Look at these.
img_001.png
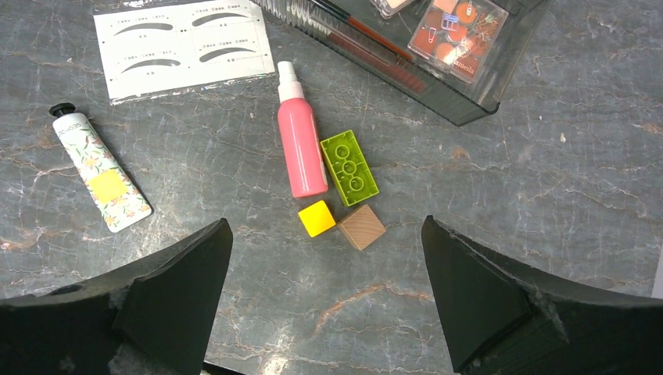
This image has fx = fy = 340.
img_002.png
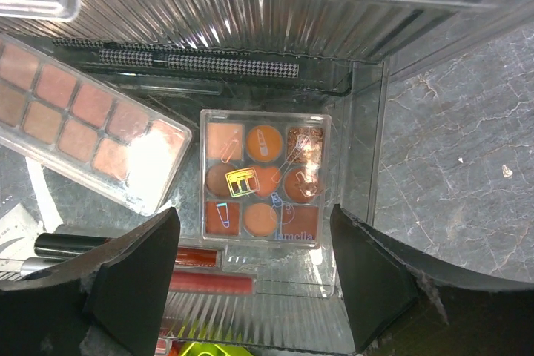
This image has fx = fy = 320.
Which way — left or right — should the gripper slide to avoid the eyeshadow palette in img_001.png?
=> left
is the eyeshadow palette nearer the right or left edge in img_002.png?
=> left
